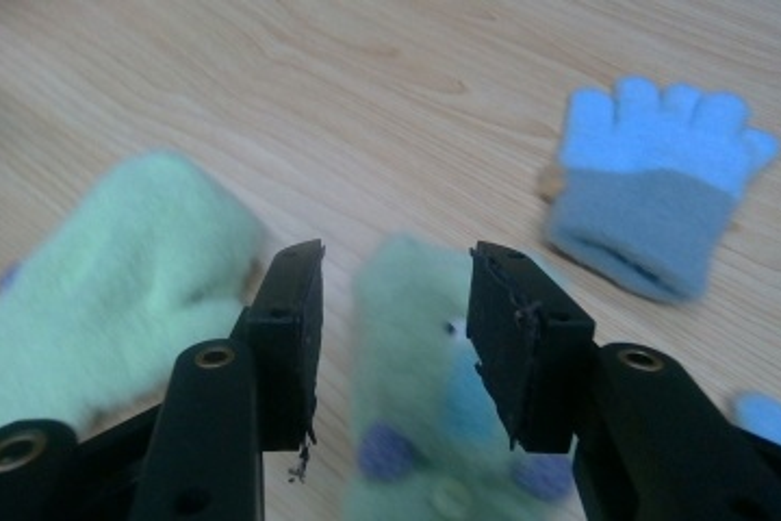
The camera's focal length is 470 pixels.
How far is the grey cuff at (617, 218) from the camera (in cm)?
16.7
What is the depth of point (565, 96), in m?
0.237
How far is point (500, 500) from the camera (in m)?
0.131
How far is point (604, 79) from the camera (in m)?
0.244
